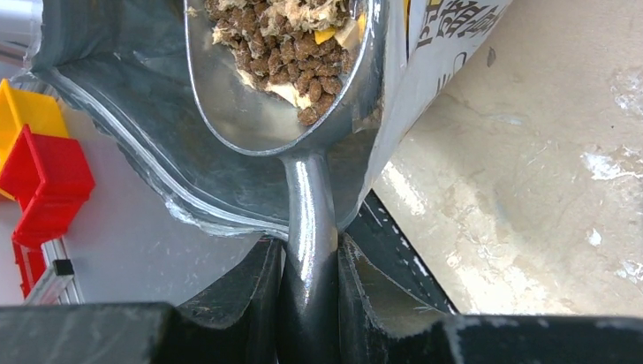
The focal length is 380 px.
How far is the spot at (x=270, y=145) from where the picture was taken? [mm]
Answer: 128 millimetres
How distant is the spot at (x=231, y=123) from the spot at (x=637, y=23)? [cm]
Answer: 27.7 centimetres
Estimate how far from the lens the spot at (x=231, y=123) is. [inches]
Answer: 5.4 inches
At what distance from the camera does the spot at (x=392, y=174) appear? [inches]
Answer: 13.3 inches
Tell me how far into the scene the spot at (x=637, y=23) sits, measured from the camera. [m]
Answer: 0.255 metres
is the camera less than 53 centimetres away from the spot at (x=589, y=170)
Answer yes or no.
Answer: yes
